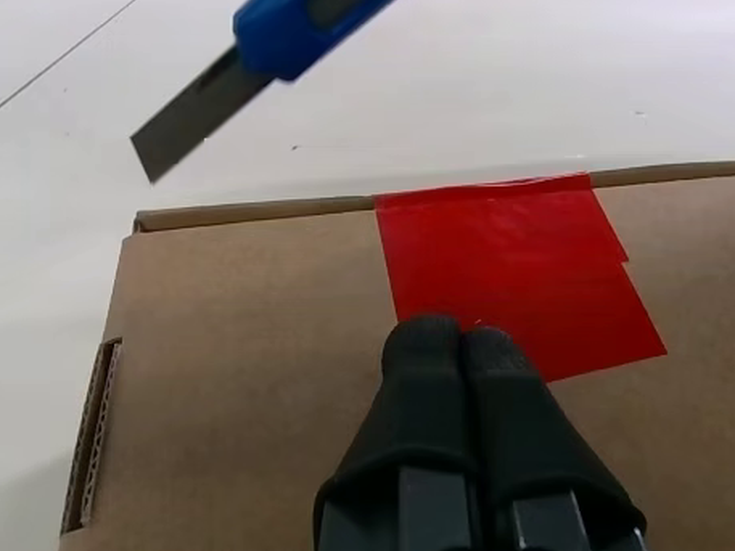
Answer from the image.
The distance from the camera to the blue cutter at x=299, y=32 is eleven centimetres.
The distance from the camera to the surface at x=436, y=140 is twenty-four centimetres.
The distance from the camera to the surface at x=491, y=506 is six centimetres.
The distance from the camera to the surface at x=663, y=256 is twelve centimetres.
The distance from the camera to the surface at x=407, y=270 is thirteen centimetres.
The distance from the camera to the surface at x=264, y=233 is fourteen centimetres.
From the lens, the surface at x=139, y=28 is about thirty-three centimetres away.
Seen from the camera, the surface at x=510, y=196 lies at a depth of fourteen centimetres.
